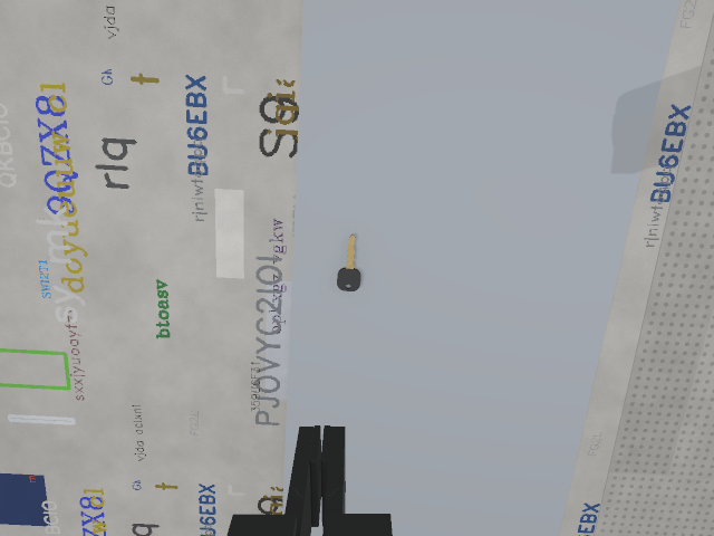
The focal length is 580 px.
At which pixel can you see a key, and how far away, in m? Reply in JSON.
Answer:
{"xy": [349, 271], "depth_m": 0.444}

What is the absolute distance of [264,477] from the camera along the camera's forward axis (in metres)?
0.510

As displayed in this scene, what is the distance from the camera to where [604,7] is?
38.9cm

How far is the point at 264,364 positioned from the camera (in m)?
0.475

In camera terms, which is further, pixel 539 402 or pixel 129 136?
pixel 539 402

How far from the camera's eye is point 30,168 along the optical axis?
42.6 centimetres

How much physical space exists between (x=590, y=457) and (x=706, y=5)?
1.177 feet

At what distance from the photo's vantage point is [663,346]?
131.1cm

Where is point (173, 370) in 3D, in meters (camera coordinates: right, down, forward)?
(-0.150, 0.084, 0.477)

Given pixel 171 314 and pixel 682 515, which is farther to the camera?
pixel 682 515

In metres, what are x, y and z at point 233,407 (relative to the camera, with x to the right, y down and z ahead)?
(-0.103, 0.116, 0.488)

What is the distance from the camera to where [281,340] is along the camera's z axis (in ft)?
1.537

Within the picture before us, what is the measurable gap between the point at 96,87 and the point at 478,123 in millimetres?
269

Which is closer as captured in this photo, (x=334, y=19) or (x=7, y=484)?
(x=334, y=19)

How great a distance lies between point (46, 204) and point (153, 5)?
0.166 m

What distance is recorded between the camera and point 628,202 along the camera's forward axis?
0.431 meters

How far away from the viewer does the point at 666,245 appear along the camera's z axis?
4.056 feet

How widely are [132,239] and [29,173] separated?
85 mm
